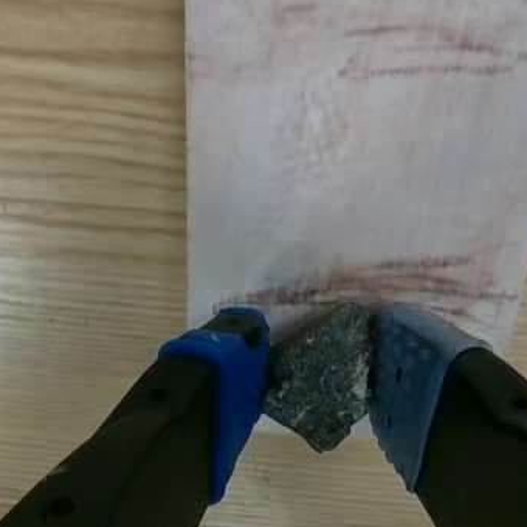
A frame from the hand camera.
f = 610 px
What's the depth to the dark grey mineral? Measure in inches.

5.0 in

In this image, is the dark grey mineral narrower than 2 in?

yes

